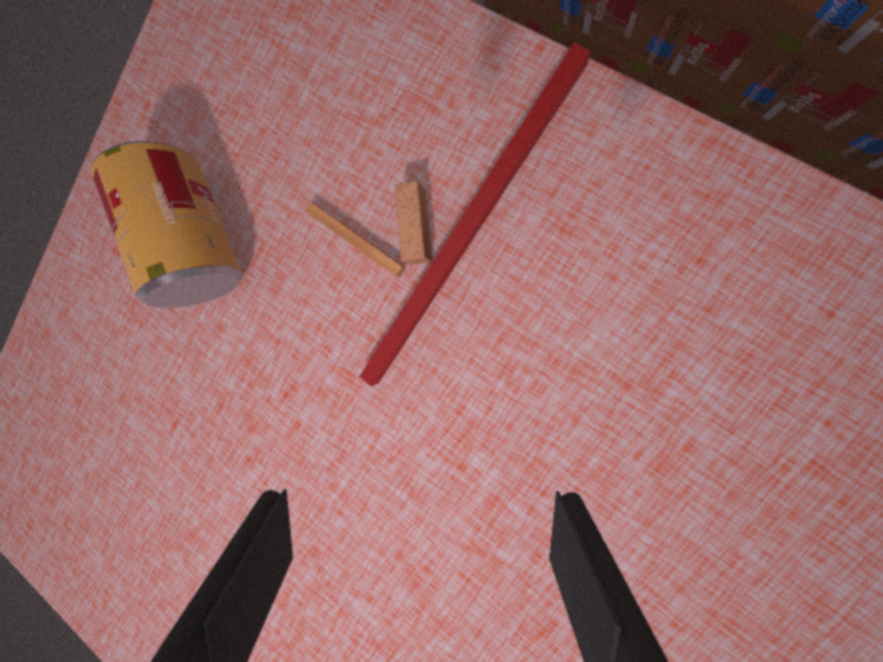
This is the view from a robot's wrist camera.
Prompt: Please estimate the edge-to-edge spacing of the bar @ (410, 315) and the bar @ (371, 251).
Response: 2.0cm

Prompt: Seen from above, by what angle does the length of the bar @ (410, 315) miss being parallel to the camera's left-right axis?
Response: 56 deg

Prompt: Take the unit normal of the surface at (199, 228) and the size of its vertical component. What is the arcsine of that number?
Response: 19 deg

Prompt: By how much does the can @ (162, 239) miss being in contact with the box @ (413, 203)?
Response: 13.6cm

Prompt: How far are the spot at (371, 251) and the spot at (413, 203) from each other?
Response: 5.0cm

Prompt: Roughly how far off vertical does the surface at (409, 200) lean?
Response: 90 deg

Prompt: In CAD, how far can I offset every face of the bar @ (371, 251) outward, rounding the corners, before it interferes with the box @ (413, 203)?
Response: 0.5cm

